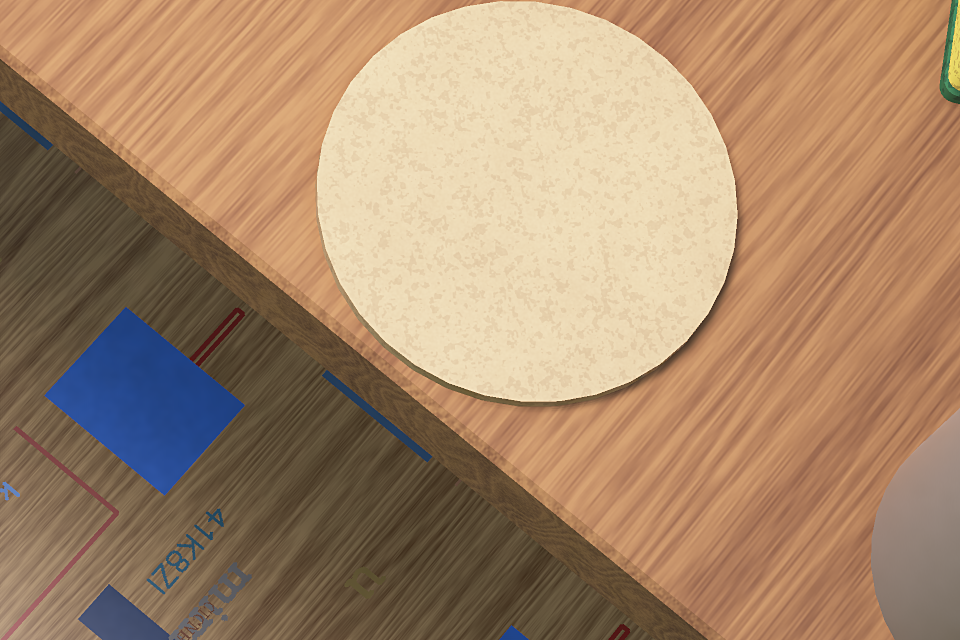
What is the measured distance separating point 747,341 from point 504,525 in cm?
73.4

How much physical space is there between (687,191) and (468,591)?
2.392 feet

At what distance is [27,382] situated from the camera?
1.391 m

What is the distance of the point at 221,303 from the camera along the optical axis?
1.416 m

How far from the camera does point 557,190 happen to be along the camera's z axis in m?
0.676

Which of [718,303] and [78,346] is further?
[78,346]

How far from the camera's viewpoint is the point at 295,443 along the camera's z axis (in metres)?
1.400

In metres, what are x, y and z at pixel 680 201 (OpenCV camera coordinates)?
(0.046, -0.027, 0.680)

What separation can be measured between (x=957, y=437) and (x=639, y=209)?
103 mm

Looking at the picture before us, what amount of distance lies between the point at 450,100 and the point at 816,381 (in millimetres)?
104

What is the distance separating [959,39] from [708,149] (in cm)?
6.4

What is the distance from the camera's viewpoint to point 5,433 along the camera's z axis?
1382 millimetres

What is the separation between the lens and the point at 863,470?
671mm

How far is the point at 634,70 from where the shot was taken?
688 millimetres

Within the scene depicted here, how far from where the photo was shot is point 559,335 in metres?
0.666

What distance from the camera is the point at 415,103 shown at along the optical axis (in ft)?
2.223

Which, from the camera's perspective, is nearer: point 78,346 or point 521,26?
point 521,26

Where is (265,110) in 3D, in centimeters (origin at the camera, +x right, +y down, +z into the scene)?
(-4.9, -4.7, 67.6)

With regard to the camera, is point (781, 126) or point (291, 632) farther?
point (291, 632)

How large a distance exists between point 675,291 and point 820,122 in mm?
57

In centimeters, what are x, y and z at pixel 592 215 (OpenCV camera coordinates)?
(2.5, -2.4, 67.5)
